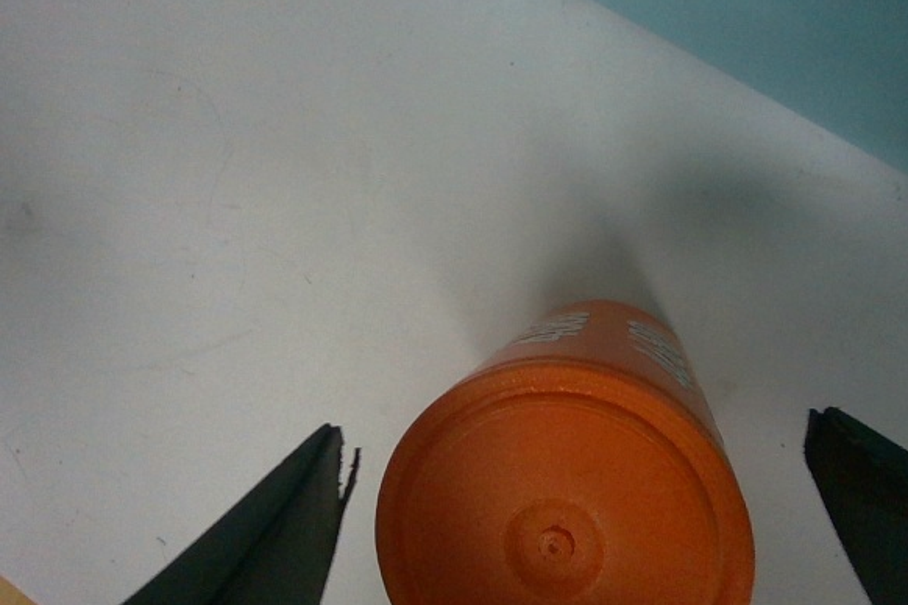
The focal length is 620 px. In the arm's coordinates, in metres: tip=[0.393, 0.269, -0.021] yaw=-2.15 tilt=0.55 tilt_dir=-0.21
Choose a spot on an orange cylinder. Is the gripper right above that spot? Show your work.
Orange cylinder: at (563, 516)
Going straight down, the gripper lands at: (549, 430)
Error right in the image: about 0.005 m
Error up in the image: about -0.004 m
Image right, in the arm's axes = (cos(yaw), sin(yaw)) = (cos(-2.15), sin(-2.15)) = (-0.547, -0.837)
Image up, in the arm's axes = (-sin(yaw), cos(yaw)) = (0.837, -0.547)
Move = error right * image right + error up * image up = 0.005 * (-0.547, -0.837) + (-0.004) * (0.837, -0.547) = (-0.006, -0.002) m
Target = tip + move = (0.393, 0.269) + (-0.006, -0.002) = (0.387, 0.267) m
Length of the move = sqrt((-0.006)^2 + (-0.002)^2) = 0.006 m
Lined up (within 0.02 m)? 0.006 < 0.02, so yes
